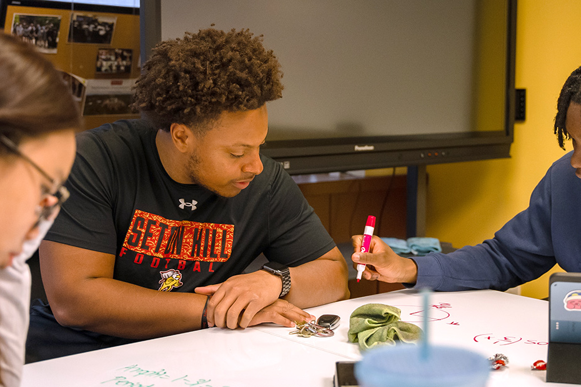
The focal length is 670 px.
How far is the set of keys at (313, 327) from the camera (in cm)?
124.7
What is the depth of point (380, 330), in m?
1.179
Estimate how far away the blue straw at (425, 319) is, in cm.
53.3
